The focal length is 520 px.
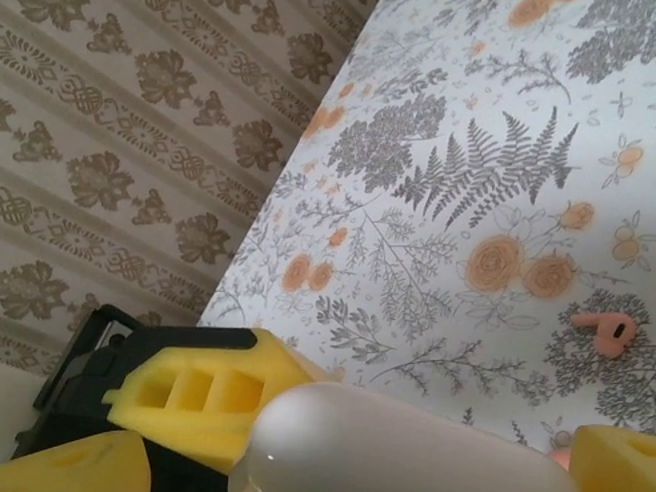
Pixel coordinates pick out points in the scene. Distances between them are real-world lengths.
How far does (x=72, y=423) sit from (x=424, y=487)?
3.91 inches

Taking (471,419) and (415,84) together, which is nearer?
(471,419)

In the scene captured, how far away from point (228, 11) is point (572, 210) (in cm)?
51.3

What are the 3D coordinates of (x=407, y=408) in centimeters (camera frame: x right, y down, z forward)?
(1.2, 2.5, 8.1)

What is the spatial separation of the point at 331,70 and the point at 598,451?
27.92 inches

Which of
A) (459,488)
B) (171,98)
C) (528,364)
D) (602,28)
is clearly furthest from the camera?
(171,98)

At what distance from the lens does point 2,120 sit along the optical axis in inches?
21.46

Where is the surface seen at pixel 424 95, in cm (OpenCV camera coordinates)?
(9.0, -14.0, 48.1)

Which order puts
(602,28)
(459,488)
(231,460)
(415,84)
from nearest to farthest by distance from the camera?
(459,488), (231,460), (602,28), (415,84)

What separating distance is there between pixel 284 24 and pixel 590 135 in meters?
0.484

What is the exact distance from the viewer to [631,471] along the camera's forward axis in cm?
7.2

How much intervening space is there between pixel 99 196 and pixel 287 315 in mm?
284

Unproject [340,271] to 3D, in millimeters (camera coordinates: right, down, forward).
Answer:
(11, 22, 444)

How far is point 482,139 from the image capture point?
0.391 m

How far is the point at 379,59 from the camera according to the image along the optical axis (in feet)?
1.928

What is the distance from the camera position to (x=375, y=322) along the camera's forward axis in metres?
0.380

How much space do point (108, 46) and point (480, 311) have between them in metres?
0.504

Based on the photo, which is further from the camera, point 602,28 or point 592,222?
point 602,28

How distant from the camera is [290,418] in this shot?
0.246 feet

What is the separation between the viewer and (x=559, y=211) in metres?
0.307

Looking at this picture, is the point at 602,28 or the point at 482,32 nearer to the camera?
the point at 602,28

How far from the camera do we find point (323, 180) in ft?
1.791

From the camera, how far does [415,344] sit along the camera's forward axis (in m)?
0.340
